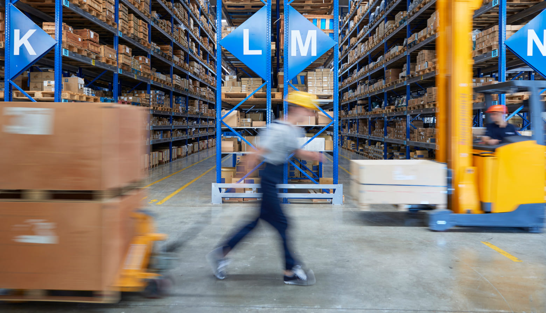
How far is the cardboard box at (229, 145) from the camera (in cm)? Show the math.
Edge pixels: (221, 144), (238, 144)
Physical size ≈ 34.5 cm
Size in the image = 238 − 221 = 17 px
Focal length ≈ 350 px
Distance = focal length × physical size ÷ size in the image = 350 × 34.5 ÷ 17 = 710.3 cm
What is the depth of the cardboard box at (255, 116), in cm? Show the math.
Edge pixels: (245, 116), (263, 116)
Physical size ≈ 39.1 cm
Size in the image = 263 − 245 = 18 px
Distance = focal length × physical size ÷ size in the image = 350 × 39.1 ÷ 18 = 760.3 cm
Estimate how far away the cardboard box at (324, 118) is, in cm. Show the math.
Edge pixels: (316, 114), (333, 114)
Physical size ≈ 33.1 cm
Size in the image = 333 − 316 = 17 px
Distance = focal length × physical size ÷ size in the image = 350 × 33.1 ÷ 17 = 681.5 cm
